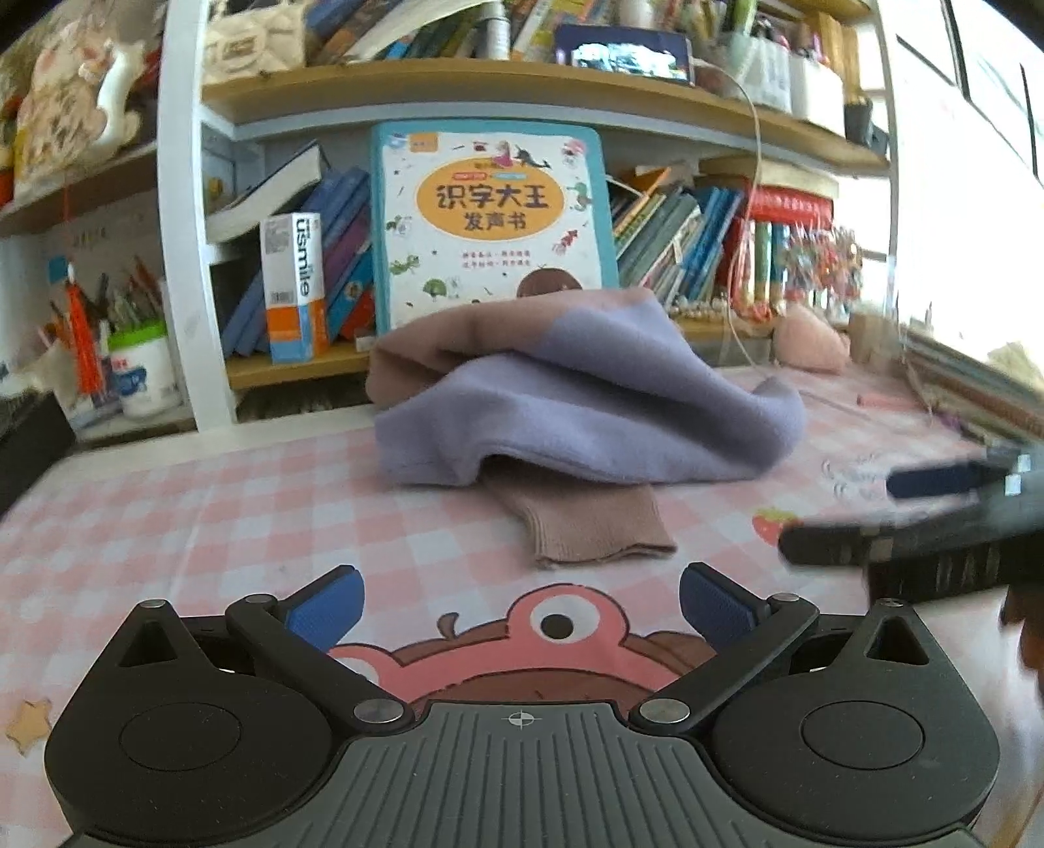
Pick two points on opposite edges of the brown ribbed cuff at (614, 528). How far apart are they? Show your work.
True size ≈ 9.0 cm
Edges: (508, 508), (673, 540)
Size in pixels = √((673 − 508)² + (540 − 508)²) = 168 px
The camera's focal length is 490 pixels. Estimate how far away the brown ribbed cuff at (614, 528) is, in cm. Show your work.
Depth = focal length × true size ÷ size in pixels = 490 × 9.0 ÷ 168 = 26.2 cm
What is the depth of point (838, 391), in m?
0.47
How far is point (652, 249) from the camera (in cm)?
55.1
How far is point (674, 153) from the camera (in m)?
0.62
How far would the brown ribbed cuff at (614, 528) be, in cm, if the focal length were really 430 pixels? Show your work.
Depth = focal length × true size ÷ size in pixels = 430 × 9.0 ÷ 168 = 23.0 cm
